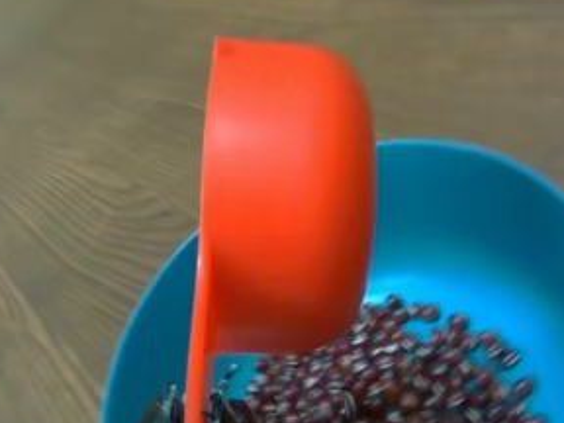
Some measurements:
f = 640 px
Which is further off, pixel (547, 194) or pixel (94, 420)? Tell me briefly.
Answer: Pixel (94, 420), I'd say.
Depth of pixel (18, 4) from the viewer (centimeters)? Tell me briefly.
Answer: Approximately 85.2cm.
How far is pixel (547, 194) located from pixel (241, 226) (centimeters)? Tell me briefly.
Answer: Straight line: 13.4cm.
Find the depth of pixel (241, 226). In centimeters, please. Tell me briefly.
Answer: Depth: 9.9cm.
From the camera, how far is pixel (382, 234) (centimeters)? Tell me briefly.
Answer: 27.0cm or so.
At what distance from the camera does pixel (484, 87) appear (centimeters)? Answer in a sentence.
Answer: That's 40.4cm.
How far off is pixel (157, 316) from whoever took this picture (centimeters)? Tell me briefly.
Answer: Somewhere near 25.2cm.
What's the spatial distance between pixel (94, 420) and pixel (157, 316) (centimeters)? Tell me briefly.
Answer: Estimated: 14.6cm.
